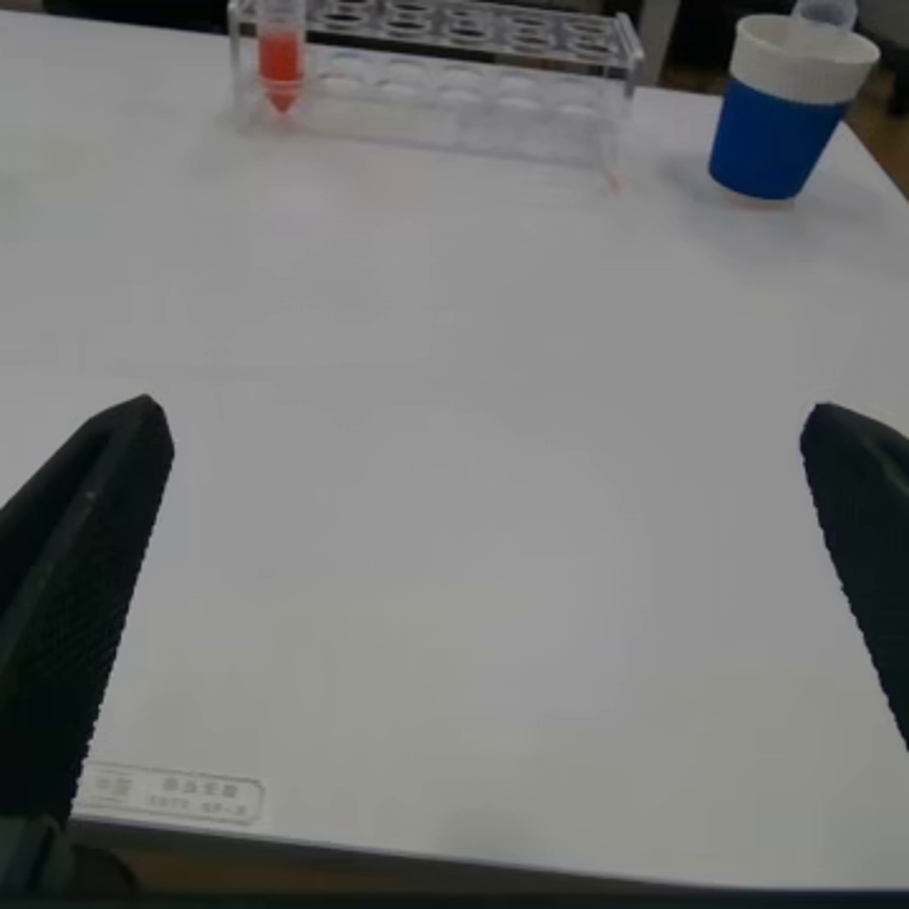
the paper cup at column 794, row 89_width ... 6.2 cm
direct distance the paper cup at column 794, row 89–the test tube at column 284, row 61 ... 29.0 cm
